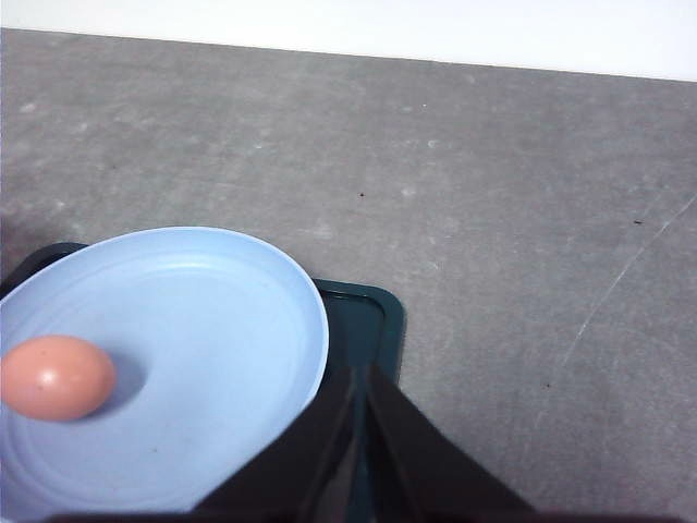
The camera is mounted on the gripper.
i need the depth for the spot at pixel (x=616, y=333)
Report lengths in centimetres.
32.0cm.
For this image, determine the depth of the spot at pixel (x=196, y=96). Report lengths in centimetres.
54.1cm.
What's the distance to the spot at pixel (x=105, y=99) from the camera position in centimetres?
53.0cm.
How far apart are the spot at pixel (x=616, y=333) and the spot at pixel (x=64, y=27) in real space, point to point in centimetres?
74.5cm.
